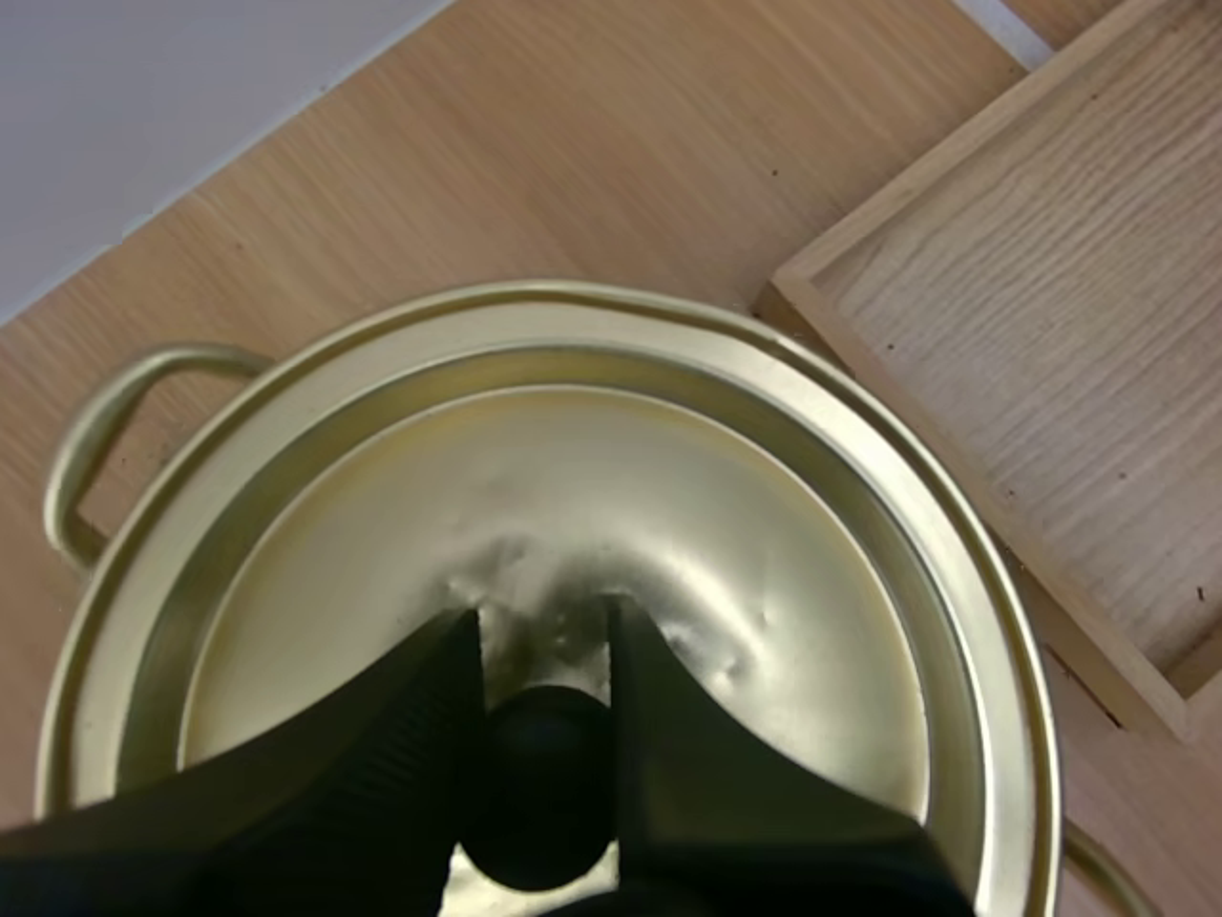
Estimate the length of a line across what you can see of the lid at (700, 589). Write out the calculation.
Physical size ~ 16.7 cm
Endpoints: (124, 527), (1024, 624)
Size in pixels = sqrt((1024 - 124)**2 + (624 - 527)**2) = 905 px
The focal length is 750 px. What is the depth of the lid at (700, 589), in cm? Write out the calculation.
Depth = focal length * physical size / size in pixels = 750 * 16.7 / 905 = 13.8 cm
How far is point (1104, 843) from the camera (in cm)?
20.3
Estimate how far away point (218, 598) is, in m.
0.139
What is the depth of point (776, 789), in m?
0.067
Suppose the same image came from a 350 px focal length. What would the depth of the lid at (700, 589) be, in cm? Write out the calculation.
Depth = focal length * physical size / size in pixels = 350 * 16.7 / 905 = 6.5 cm
